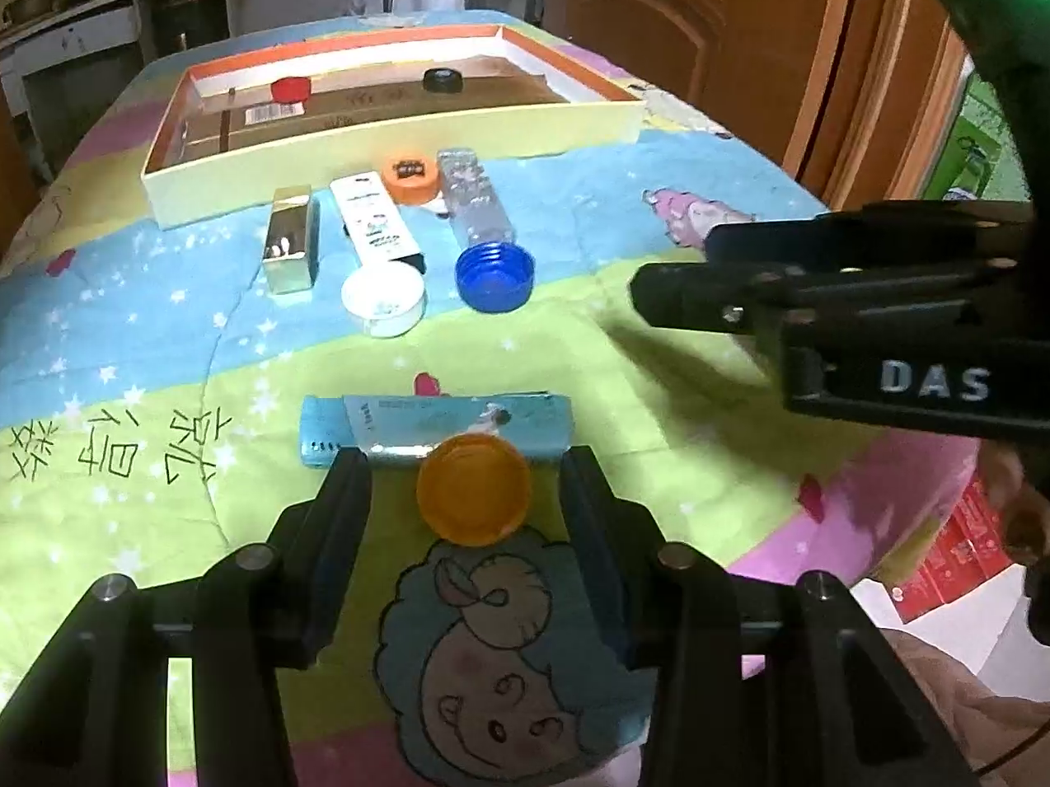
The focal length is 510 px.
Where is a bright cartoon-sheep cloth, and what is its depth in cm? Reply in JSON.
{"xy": [132, 382], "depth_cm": 15.8}
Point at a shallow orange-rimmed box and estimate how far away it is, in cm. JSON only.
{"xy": [594, 110], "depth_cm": 27.8}
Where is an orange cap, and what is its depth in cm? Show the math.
Location: (475, 486)
Opposite edges: (416, 489), (530, 489)
Size in the image = 530 - 416 = 114 px
True size ≈ 3.0 cm
Depth = focal length * true size / size in the image = 510 * 3.0 / 114 = 13.4 cm
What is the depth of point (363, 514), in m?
0.11
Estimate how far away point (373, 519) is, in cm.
13.3
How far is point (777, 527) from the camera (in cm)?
12.9
